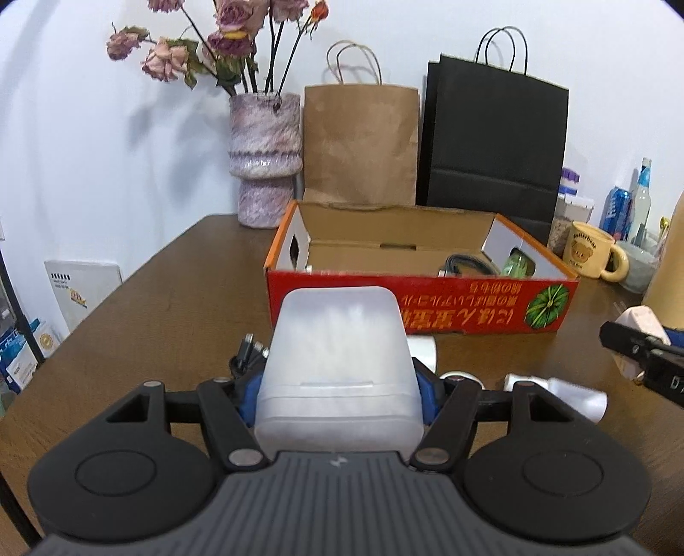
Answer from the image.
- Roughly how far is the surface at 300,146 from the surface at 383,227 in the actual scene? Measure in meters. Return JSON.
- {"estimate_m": 0.213}
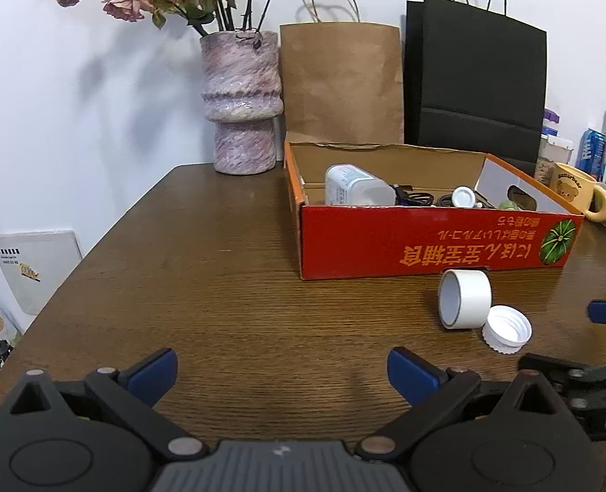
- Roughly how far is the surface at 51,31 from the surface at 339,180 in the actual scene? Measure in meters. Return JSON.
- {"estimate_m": 0.735}
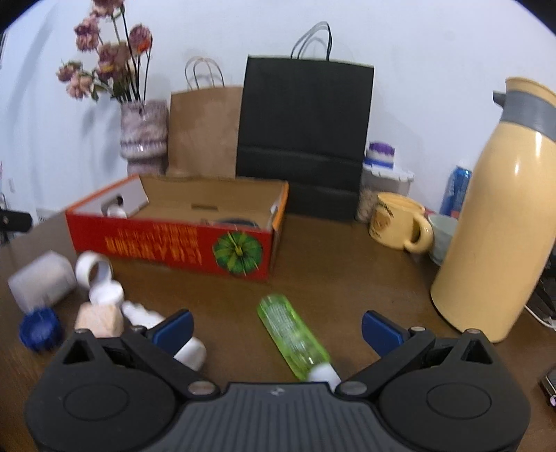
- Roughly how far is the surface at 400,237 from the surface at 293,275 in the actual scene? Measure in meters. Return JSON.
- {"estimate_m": 0.224}
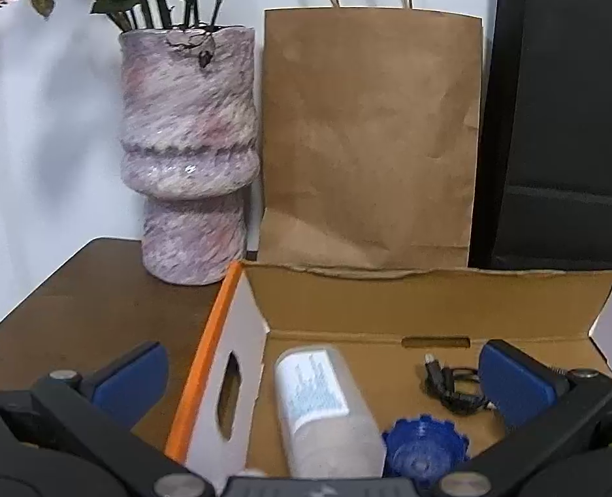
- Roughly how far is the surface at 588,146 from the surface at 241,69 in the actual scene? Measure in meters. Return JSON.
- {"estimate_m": 0.308}
